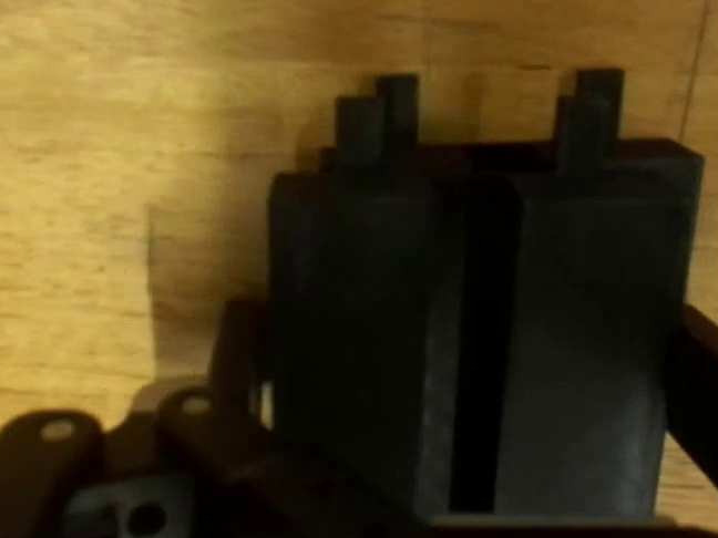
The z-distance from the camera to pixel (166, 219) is fifteen centimetres.
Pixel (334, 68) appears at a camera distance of fourteen centimetres.
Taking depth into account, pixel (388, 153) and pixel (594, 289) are four centimetres apart.
